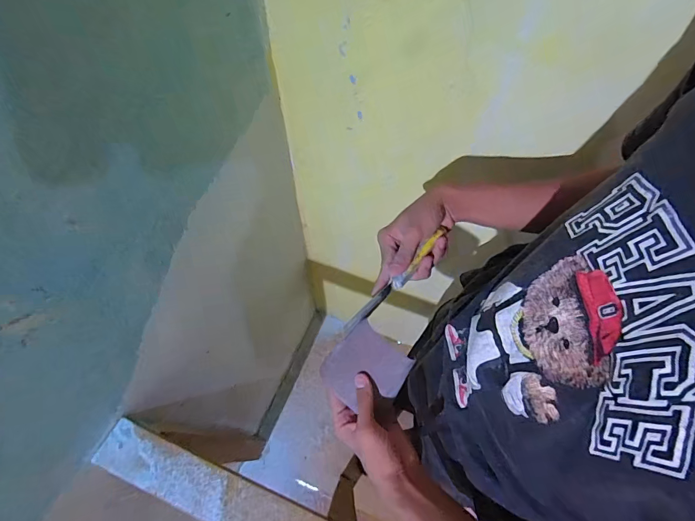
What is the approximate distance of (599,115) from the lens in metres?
0.456

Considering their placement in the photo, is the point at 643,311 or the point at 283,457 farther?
the point at 283,457

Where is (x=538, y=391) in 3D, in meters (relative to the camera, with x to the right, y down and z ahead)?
(0.145, 0.099, 0.284)

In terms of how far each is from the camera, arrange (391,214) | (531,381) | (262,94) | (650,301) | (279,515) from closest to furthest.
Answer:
1. (650,301)
2. (531,381)
3. (279,515)
4. (262,94)
5. (391,214)

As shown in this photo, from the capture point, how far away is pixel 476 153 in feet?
1.894

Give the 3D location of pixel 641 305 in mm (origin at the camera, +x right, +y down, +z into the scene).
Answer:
(162, 25, 205)

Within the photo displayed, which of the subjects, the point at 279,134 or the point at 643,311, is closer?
the point at 643,311

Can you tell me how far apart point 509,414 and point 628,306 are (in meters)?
0.151

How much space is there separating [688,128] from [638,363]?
0.445 feet

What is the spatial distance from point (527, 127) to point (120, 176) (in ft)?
1.638

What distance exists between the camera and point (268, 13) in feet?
1.655

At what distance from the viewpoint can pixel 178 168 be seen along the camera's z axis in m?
0.490

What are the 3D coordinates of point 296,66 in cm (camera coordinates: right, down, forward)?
(-7.8, -29.6, 57.0)

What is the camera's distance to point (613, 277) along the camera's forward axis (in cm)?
22.7

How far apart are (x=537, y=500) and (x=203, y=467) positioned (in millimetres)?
408

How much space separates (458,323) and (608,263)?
0.678 ft

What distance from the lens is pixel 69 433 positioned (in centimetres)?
46.6

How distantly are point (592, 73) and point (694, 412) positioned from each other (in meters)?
0.391

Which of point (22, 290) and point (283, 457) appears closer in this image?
point (22, 290)

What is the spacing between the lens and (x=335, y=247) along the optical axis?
1003 millimetres

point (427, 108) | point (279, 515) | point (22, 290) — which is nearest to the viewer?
point (22, 290)

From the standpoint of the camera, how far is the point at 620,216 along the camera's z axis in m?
0.231

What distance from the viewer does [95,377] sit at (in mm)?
471
